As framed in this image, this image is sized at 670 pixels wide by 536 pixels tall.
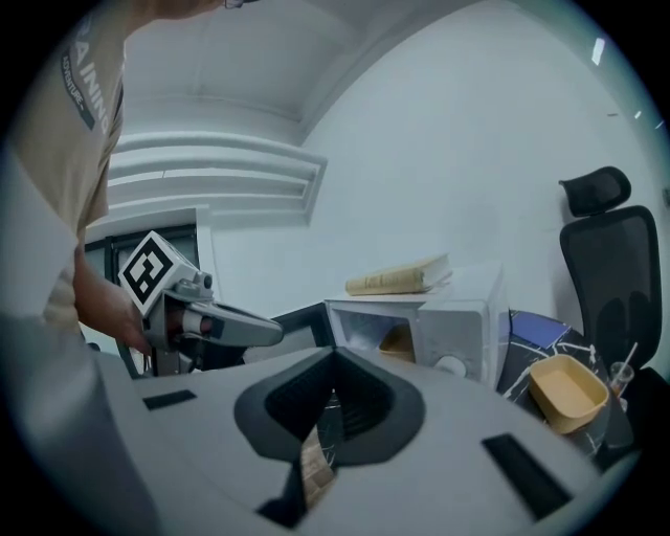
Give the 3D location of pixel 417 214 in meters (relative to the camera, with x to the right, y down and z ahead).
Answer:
(0.434, -0.288, 0.766)

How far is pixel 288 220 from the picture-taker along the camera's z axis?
4.869 ft

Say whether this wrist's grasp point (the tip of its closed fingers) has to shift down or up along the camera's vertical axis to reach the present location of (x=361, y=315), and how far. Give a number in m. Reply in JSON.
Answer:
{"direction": "down", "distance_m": 0.120}

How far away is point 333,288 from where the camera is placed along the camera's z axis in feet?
4.620

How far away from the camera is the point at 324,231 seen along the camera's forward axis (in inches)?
55.30

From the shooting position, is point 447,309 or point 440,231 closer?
point 447,309

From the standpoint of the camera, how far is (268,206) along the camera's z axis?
1.393 meters

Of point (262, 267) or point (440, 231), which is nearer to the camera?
point (440, 231)

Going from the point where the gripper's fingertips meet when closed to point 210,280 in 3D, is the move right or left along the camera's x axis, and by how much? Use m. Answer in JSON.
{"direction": "left", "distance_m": 0.164}

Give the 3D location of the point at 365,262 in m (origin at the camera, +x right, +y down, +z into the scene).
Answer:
(0.207, -0.039, 1.083)

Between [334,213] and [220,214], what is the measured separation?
977 millimetres

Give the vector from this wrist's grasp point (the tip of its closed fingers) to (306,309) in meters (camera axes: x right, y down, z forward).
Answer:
(-0.084, 0.074, 0.360)

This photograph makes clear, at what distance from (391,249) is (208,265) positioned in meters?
1.268

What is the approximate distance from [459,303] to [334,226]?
47.17 inches

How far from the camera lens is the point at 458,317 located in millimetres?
144

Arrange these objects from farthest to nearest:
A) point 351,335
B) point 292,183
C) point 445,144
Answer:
point 292,183, point 445,144, point 351,335

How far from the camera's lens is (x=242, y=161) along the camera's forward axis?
98.4cm

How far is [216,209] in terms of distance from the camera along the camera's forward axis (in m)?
1.107

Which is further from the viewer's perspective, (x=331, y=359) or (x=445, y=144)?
(x=445, y=144)

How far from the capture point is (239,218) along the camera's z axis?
1.219m

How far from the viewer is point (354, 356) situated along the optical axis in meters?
0.093

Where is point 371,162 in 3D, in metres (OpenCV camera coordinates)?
(0.231, -0.693, 0.915)

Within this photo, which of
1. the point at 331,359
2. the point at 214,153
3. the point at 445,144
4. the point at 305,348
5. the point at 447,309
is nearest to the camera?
the point at 331,359

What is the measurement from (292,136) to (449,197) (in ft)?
6.198

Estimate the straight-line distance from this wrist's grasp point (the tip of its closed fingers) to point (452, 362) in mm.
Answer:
162

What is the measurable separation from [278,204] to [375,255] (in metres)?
1.085

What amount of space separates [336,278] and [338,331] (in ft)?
2.876
